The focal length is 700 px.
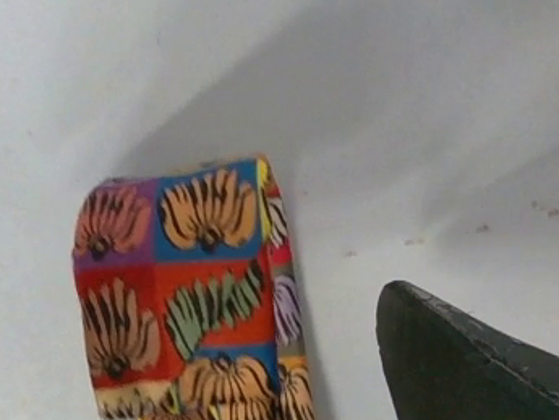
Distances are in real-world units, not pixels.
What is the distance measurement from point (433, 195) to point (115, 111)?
75mm

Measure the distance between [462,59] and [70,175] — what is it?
0.093 metres

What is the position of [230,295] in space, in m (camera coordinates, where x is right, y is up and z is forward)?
(-0.010, -0.016, 0.131)

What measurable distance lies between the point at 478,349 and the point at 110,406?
0.068m

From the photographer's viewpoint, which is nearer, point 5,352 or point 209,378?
point 209,378

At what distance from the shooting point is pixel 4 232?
6.58 inches

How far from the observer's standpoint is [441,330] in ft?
0.382

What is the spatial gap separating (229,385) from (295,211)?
0.049 metres

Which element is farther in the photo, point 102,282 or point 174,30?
point 174,30

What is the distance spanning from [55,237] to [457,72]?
3.97 inches

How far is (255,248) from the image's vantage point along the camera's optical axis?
5.19 inches

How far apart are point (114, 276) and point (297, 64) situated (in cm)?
6.4

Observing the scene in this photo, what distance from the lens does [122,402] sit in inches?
5.12

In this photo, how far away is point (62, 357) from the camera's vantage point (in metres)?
0.173

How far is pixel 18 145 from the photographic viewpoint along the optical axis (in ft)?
0.534

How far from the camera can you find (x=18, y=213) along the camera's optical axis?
0.545ft

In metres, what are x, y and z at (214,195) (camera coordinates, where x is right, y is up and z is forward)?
(-0.013, 0.003, 0.132)

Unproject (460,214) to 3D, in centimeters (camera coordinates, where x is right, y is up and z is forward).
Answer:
(4.0, -0.1, 16.5)

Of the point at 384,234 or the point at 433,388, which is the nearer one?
the point at 433,388

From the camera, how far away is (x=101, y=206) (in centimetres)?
13.3

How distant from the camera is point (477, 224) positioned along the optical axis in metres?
0.166
